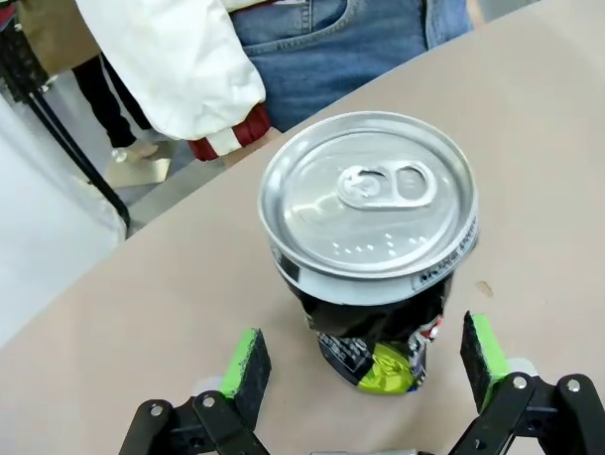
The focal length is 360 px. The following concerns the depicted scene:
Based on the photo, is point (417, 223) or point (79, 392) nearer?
point (417, 223)

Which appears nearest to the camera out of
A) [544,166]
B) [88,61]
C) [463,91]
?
[544,166]

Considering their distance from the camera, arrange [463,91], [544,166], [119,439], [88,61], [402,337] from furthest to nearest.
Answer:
[88,61]
[463,91]
[544,166]
[119,439]
[402,337]

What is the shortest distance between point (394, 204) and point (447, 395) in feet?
0.450

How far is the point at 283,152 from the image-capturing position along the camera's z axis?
97 millimetres

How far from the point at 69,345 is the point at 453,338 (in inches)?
9.85

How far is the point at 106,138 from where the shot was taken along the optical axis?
5.815 feet

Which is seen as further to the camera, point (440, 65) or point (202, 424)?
point (440, 65)

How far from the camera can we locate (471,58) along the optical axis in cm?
31.9

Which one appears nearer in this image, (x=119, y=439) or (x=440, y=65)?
(x=119, y=439)

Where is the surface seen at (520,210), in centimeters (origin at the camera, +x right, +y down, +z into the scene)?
(15.1, -1.3, 21.8)

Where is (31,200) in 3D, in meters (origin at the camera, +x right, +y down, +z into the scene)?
(-0.784, -0.083, 0.829)

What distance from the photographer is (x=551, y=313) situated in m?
0.177

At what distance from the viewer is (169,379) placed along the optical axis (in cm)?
18.9

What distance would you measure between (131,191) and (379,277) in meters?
1.647

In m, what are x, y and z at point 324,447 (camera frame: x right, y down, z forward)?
(0.011, 0.112, 0.160)

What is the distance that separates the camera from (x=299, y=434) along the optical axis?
0.165 m

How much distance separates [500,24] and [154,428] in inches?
20.23

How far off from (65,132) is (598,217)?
132.5cm

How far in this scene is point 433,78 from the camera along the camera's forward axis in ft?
0.993

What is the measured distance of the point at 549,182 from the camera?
8.91 inches

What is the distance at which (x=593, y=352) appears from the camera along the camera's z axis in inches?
6.22

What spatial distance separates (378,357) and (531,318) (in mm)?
104
